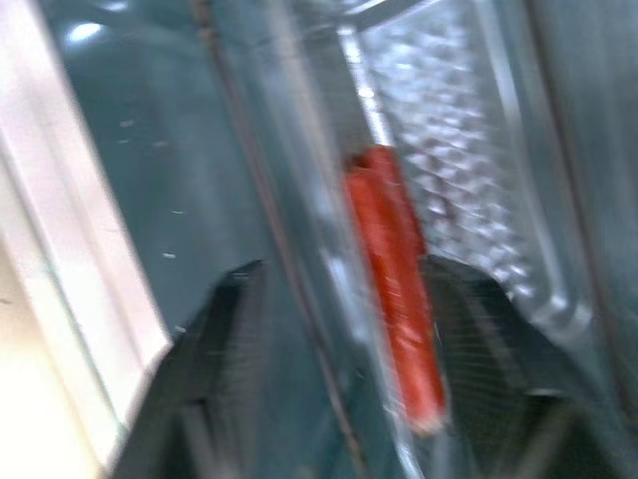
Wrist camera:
From this vantage point, how far off is the spot at column 501, row 395?
A) 9.0 cm B) 4.2 cm C) 2.9 cm D) 6.1 cm

D) 6.1 cm

Where along the depth axis is the spot at column 438, row 309, counting from the camera?
A) 5.3 cm B) 8.8 cm

B) 8.8 cm

Please compute the straight-line distance between the spot at column 542, row 352 and the spot at column 501, row 395. Measure in centimeters.

1.0 cm

Give me the range from the camera to the spot at column 215, row 340.
A) 10.1 cm B) 6.9 cm

B) 6.9 cm

